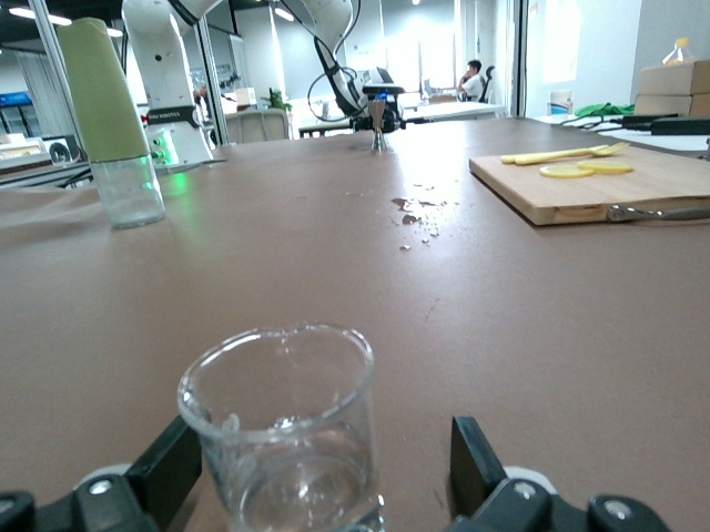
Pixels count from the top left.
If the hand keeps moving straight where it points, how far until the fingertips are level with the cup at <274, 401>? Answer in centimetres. roughly 1.1 centimetres
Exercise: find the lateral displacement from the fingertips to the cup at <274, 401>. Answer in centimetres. 2.3 centimetres left
